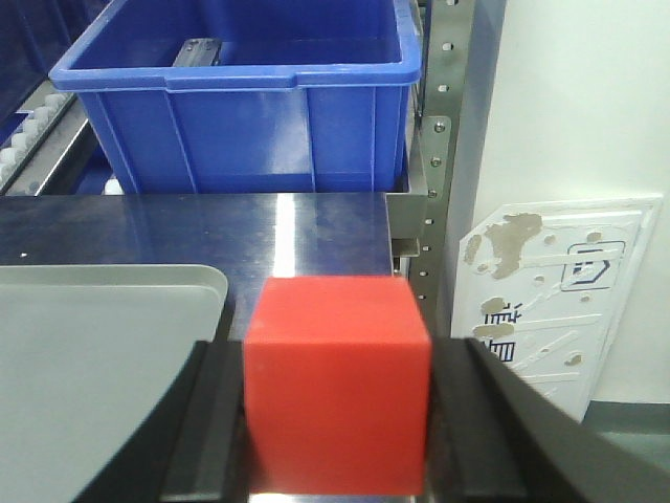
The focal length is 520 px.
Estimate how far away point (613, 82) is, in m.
0.72
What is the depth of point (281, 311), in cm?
10.3
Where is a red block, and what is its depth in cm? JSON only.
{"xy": [338, 345], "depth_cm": 9.1}
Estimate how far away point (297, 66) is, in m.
0.50
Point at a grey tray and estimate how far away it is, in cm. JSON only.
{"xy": [98, 337], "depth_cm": 39.3}
